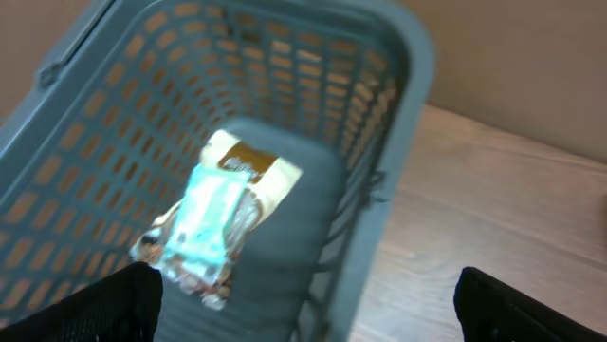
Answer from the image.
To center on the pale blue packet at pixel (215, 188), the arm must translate left.
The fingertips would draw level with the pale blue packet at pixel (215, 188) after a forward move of 29.4 centimeters.
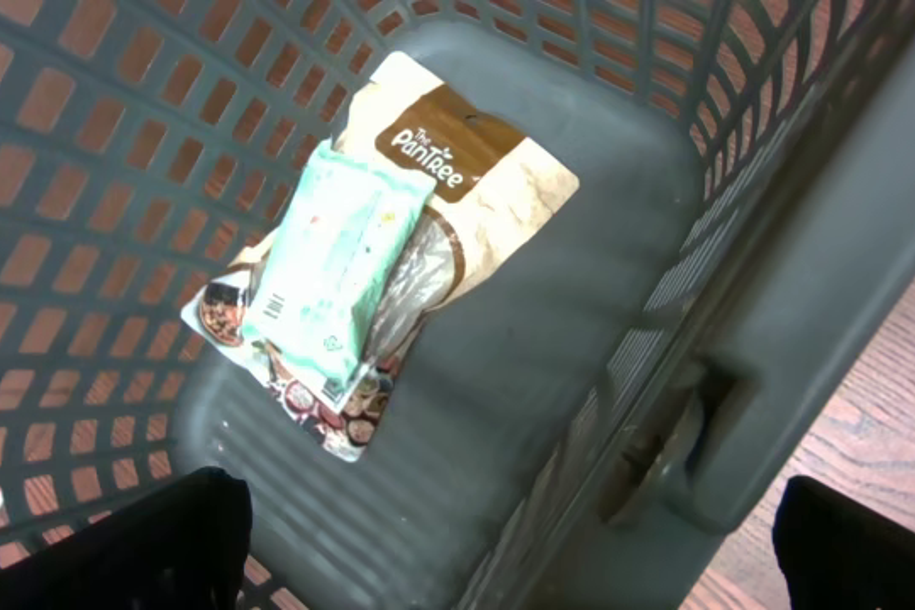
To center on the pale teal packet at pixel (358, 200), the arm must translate left.
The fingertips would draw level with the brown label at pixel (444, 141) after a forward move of 26.1 centimeters.
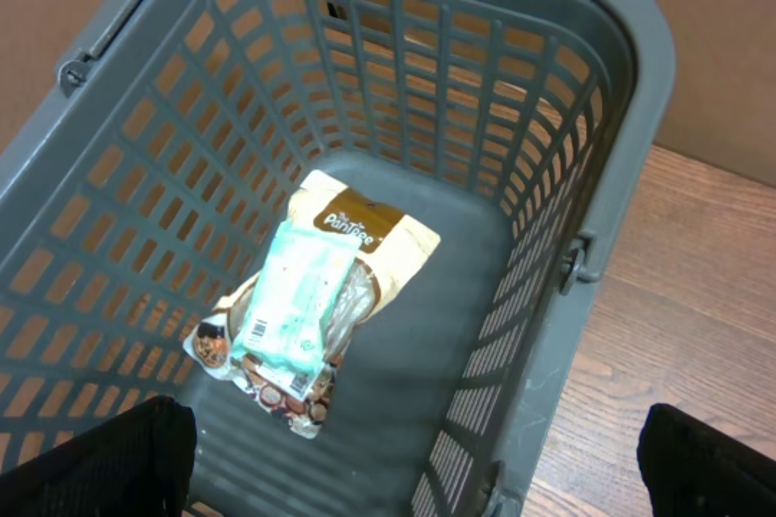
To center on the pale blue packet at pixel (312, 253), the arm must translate left.
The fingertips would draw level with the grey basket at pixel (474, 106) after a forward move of 30.4 centimeters.
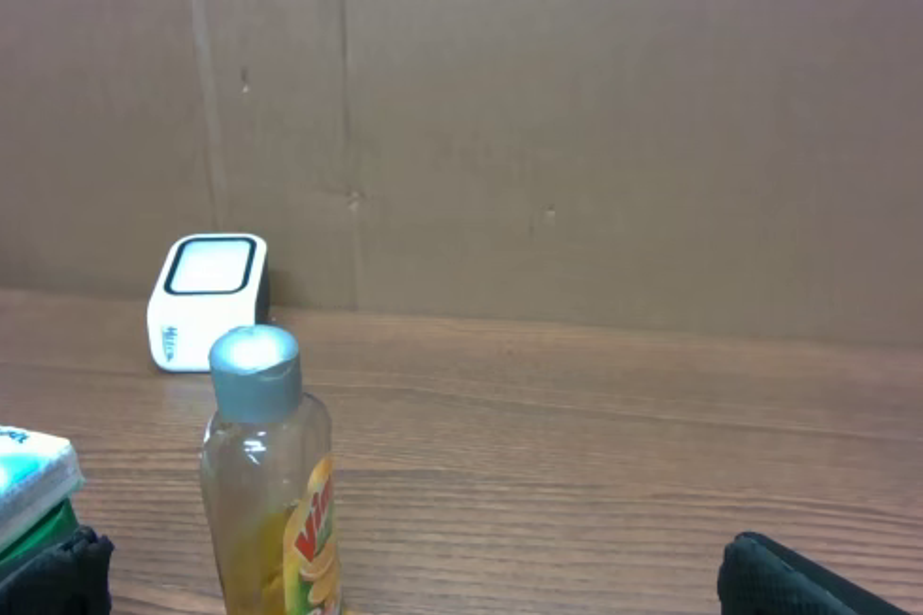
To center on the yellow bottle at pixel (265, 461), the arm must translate left.
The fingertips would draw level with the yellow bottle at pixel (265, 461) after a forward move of 10.6 centimeters.
